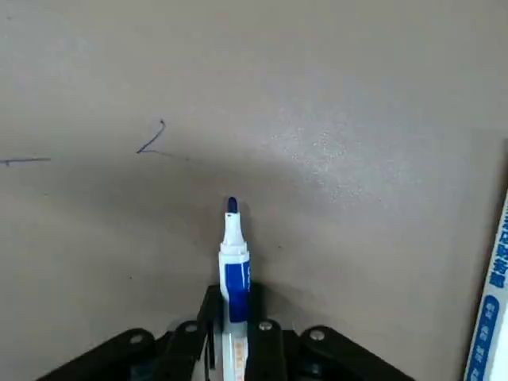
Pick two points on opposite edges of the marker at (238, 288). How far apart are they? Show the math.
Actual size ≈ 1.3 cm
Endpoints: (221, 288), (249, 288)
Size in pixels = 249 − 221 = 28 px
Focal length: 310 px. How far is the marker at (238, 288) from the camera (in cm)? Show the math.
Distance = focal length × actual size ÷ size in pixels = 310 × 1.3 ÷ 28 = 14.4 cm
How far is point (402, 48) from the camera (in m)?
0.15
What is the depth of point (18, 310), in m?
0.16
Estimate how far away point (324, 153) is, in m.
0.15
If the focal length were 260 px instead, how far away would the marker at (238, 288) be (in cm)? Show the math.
Distance = focal length × actual size ÷ size in pixels = 260 × 1.3 ÷ 28 = 12.1 cm
